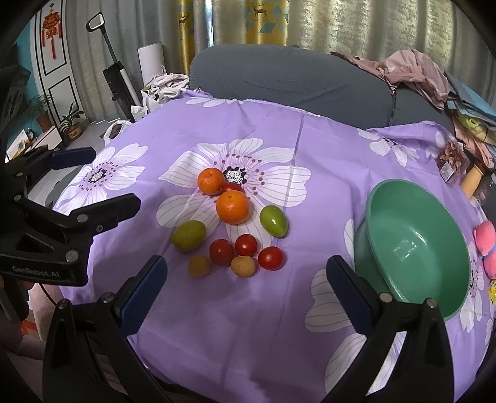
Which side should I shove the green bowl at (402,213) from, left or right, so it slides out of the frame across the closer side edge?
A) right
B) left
B
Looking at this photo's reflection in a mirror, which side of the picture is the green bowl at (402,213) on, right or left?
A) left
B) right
A
